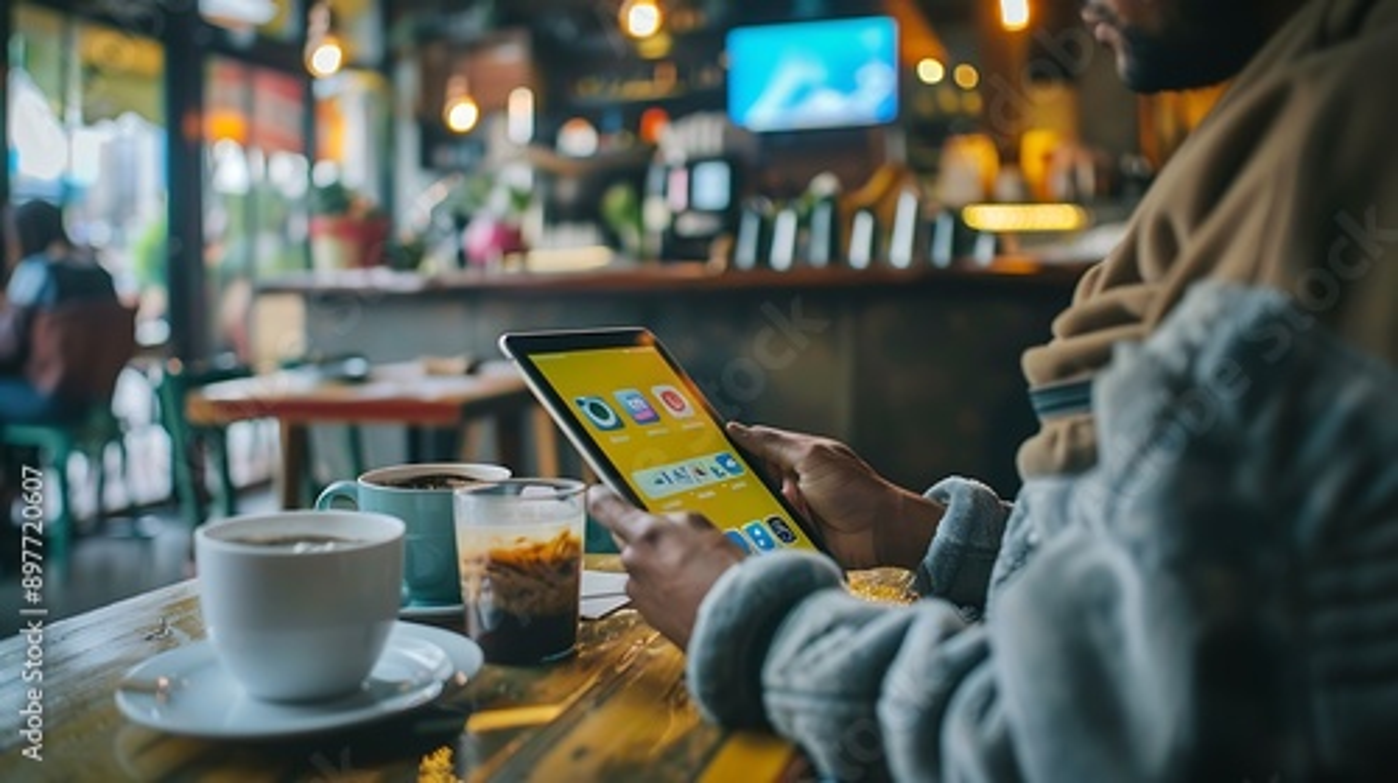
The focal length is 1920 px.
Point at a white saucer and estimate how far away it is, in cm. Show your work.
Pixel: (269, 720)
Edges: (118, 708), (482, 664)
Span in the image = sqrt((482 - 118)^2 + (708 - 664)^2) = 367 px
Actual span: about 15.6 cm
Distance = focal length * actual span / span in the image = 1920 * 15.6 / 367 = 81.6 cm
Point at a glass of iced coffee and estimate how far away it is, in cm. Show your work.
Pixel: (521, 566)
Edges: (518, 479), (524, 661)
Span in the image = sqrt((524 - 518)^2 + (661 - 479)^2) = 182 px
Actual span: about 8.5 cm
Distance = focal length * actual span / span in the image = 1920 * 8.5 / 182 = 89.7 cm
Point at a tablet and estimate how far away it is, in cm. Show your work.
Pixel: (652, 432)
Edges: (507, 334), (817, 549)
Span in the image = sqrt((817 - 507)^2 + (549 - 334)^2) = 377 px
Actual span: about 19.7 cm
Distance = focal length * actual span / span in the image = 1920 * 19.7 / 377 = 100.3 cm
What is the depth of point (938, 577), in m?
0.998
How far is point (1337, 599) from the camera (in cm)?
66.0
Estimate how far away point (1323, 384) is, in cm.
67.0
